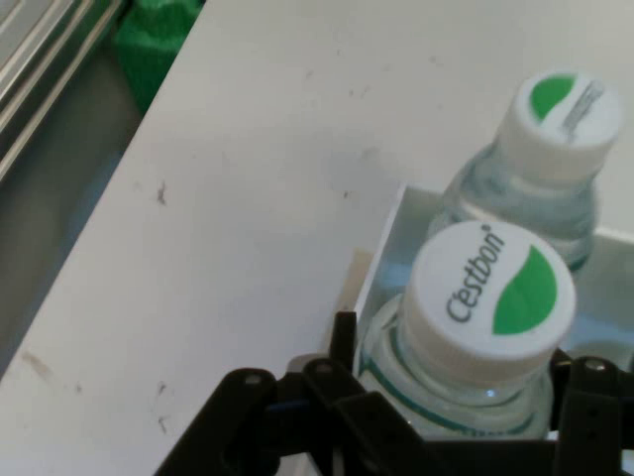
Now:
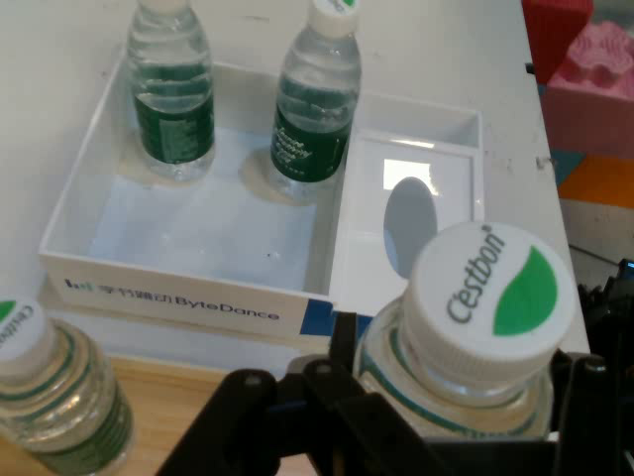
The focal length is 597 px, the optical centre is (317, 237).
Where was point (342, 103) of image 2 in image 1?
out of view
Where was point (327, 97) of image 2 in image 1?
out of view
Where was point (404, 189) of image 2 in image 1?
out of view
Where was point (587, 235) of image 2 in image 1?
out of view
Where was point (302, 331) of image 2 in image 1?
out of view
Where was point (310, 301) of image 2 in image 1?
out of view
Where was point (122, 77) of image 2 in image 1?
[395, 232]
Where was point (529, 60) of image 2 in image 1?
out of view
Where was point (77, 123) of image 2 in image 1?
[308, 272]
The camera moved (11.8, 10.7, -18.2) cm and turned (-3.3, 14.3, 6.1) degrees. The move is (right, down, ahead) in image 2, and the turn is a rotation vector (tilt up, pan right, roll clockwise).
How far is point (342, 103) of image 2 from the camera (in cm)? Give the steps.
In image 1: out of view, so can't triangulate
Depth ~ 42.6 cm
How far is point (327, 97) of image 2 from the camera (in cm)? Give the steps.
In image 1: out of view, so can't triangulate
Depth ~ 41.8 cm
